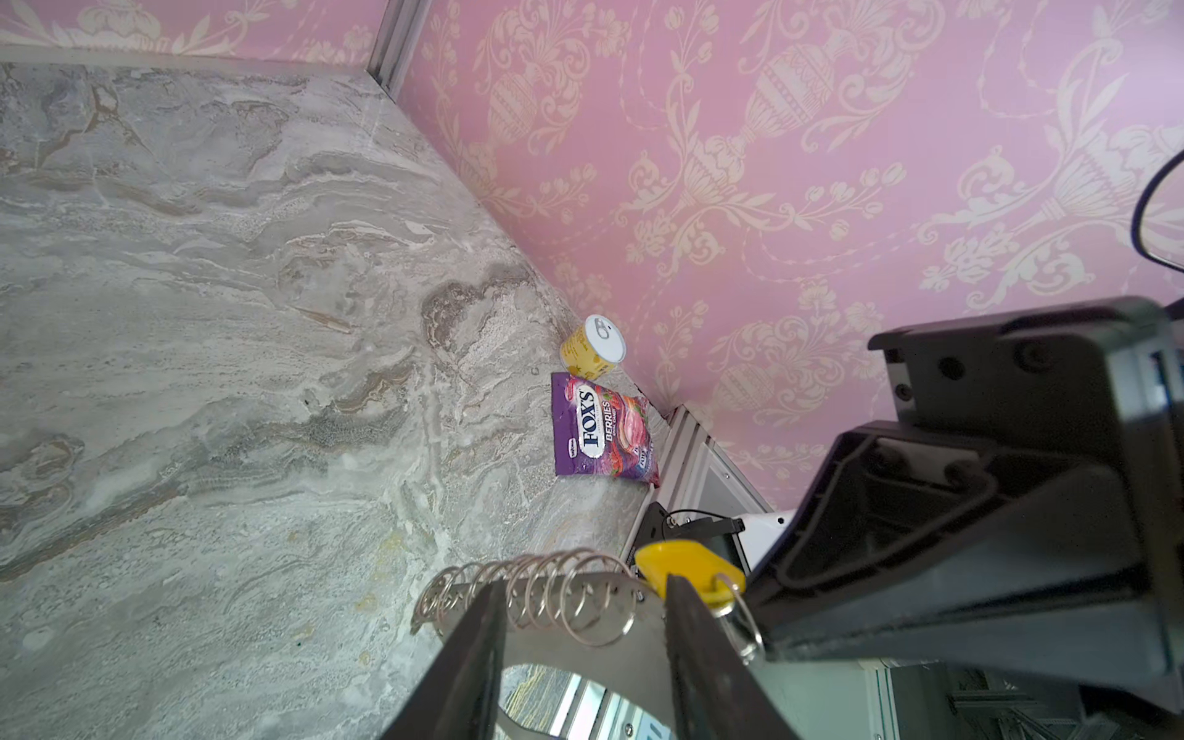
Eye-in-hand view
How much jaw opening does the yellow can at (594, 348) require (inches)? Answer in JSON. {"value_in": 3.6}
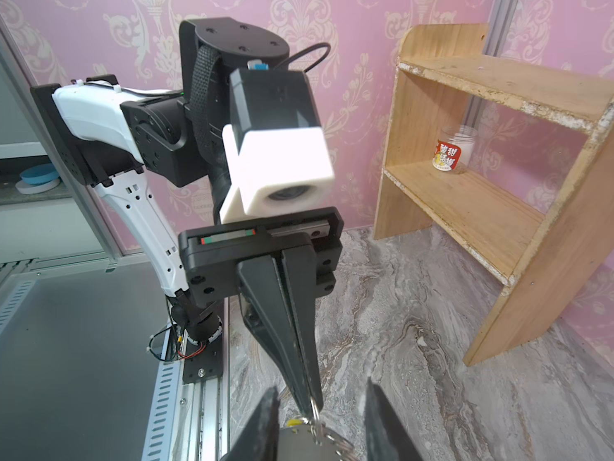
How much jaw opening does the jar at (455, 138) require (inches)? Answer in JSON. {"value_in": 3.3}
